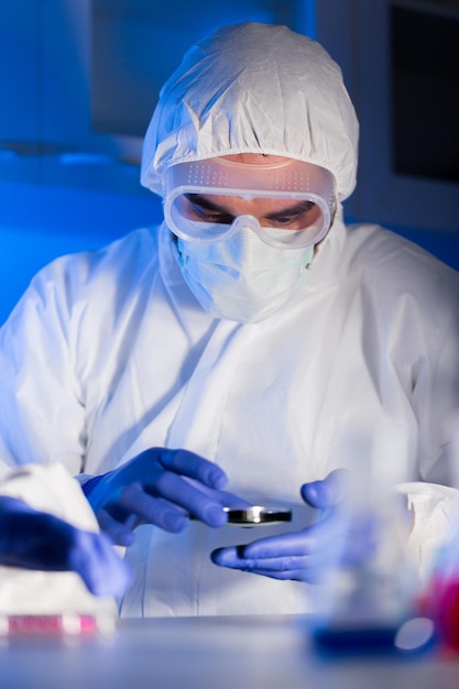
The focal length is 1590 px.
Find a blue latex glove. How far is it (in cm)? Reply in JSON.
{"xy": [306, 540], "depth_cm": 159.2}
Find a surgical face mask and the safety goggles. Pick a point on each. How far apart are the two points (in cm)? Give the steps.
Surgical face mask: pixel (242, 275), depth ~ 179.6 cm
Safety goggles: pixel (250, 201), depth ~ 179.1 cm
Difference across the image ~ 8.3 cm
Depth difference = 179.6 - 179.1 = 0.5 cm
Straight-line distance = sqrt(difference across the image**2 + depth difference**2) = sqrt(8.3**2 + 0.5**2) = 8.3 cm
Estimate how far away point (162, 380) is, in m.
1.92
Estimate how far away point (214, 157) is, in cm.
178.8
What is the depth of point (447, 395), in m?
1.84
